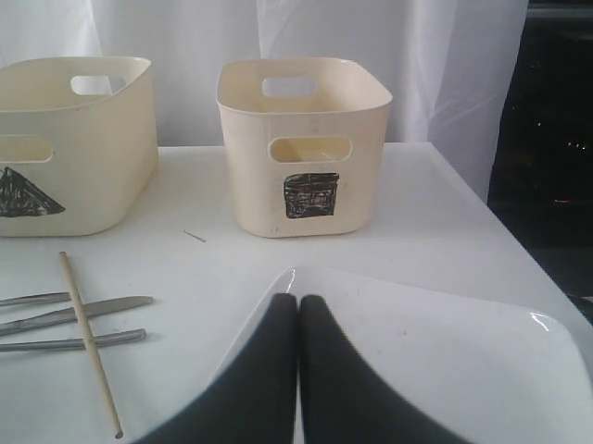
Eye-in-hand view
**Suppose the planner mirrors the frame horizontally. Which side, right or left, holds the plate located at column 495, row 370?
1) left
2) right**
1)

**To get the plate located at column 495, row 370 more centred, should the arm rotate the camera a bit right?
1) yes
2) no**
1)

